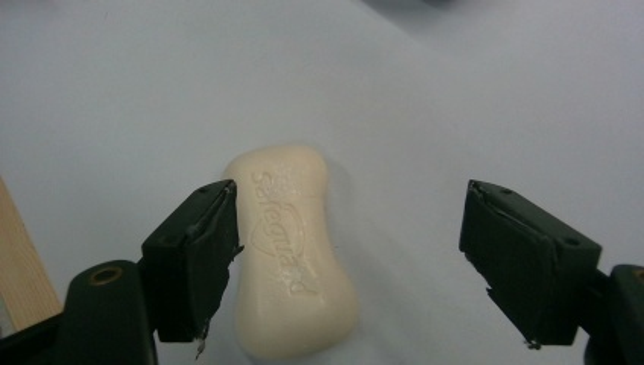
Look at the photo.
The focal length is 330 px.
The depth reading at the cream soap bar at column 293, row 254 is 0.133 m.
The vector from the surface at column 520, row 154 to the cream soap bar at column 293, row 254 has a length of 0.141 m.
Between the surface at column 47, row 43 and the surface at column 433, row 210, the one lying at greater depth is the surface at column 47, row 43.
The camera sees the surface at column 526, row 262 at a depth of 0.071 m.
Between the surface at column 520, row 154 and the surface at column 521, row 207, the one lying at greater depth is the surface at column 520, row 154.
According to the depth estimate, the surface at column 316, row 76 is 0.207 m from the camera.
